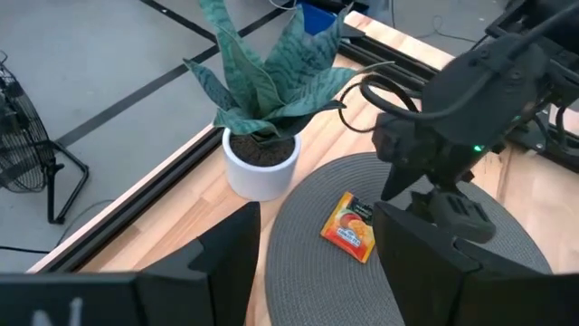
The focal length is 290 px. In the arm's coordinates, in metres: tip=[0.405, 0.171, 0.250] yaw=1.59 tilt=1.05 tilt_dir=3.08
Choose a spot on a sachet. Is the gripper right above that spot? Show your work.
Sachet: at (348, 225)
Spot straight below the gripper: below the image
Offset right in the image ~ 0.093 m
Offset up in the image ~ 0.127 m
Image right, in the arm's axes = (cos(yaw), sin(yaw)) = (cos(1.59), sin(1.59)) = (-0.019, 1.000)
Image up, in the arm's axes = (-sin(yaw), cos(yaw)) = (-1.000, -0.019)
Move = offset right * image right + offset up * image up = 0.093 * (-0.019, 1.000) + 0.127 * (-1.000, -0.019) = (-0.129, 0.091) m
New position = tip + move = (0.405, 0.171) + (-0.129, 0.091) = (0.276, 0.262) m
Length of the move = sqrt((-0.129)**2 + 0.091**2) = 0.158 m
Lined up (within 0.02 m)? 0.158 >= 0.02, so no
